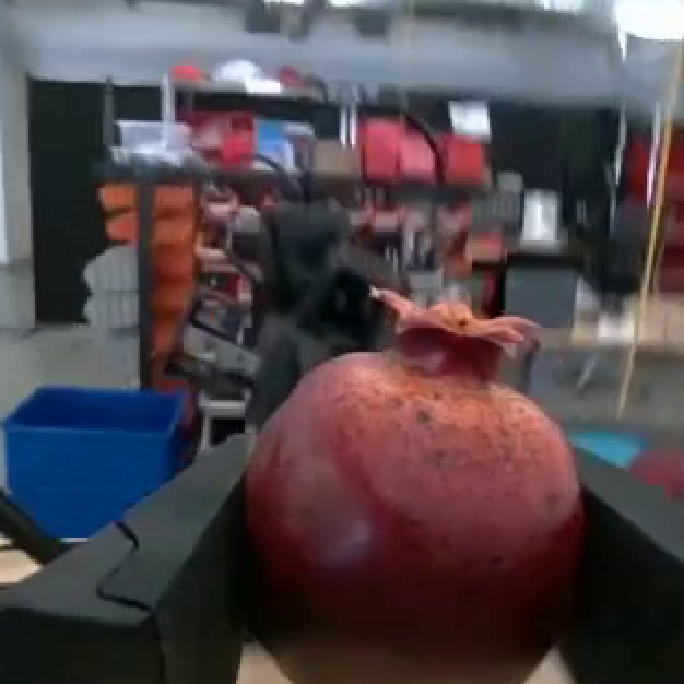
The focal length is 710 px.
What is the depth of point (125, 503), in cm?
212.6
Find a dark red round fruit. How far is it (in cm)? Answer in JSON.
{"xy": [414, 523], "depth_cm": 7.4}
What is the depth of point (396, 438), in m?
0.078
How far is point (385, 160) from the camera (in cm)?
207.9
